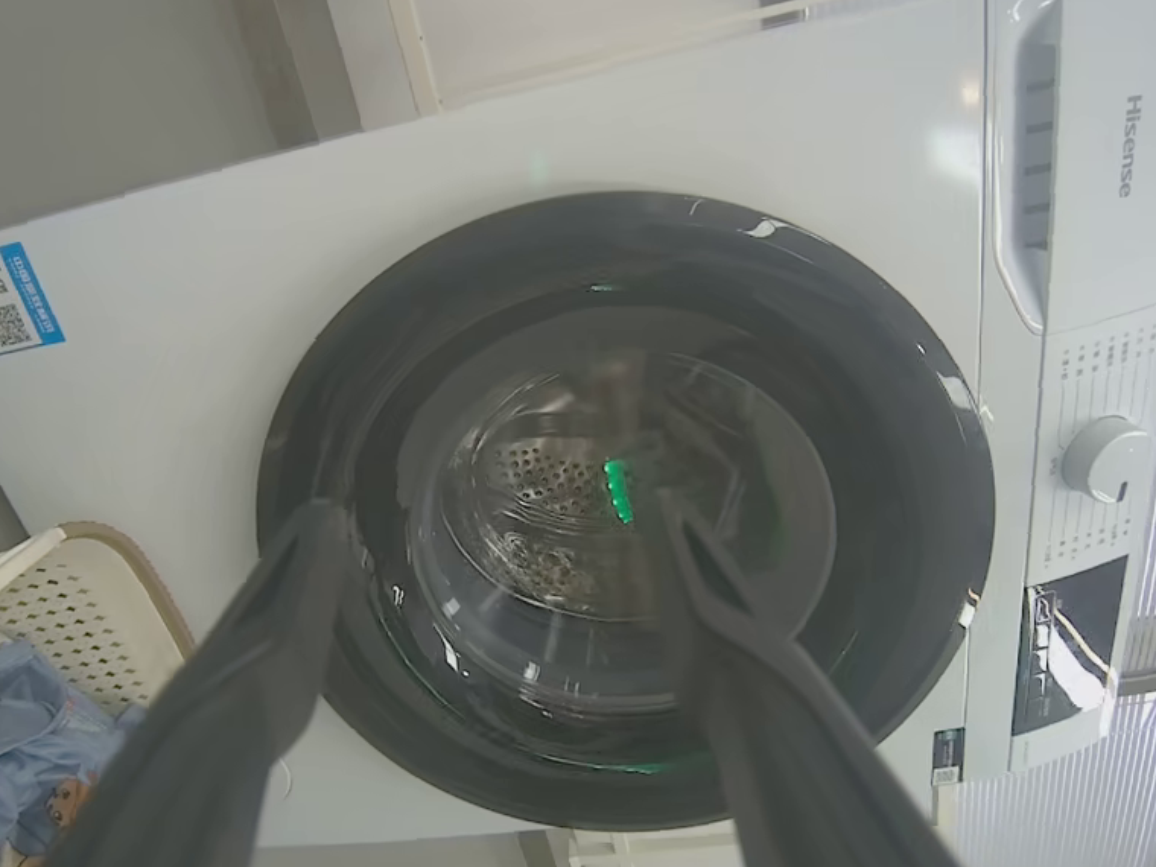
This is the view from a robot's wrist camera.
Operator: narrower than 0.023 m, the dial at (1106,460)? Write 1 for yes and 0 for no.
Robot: 0
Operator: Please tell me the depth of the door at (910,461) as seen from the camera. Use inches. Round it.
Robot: 17
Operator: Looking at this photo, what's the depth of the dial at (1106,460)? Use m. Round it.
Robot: 0.44
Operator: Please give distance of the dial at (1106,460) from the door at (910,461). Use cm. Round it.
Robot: 13
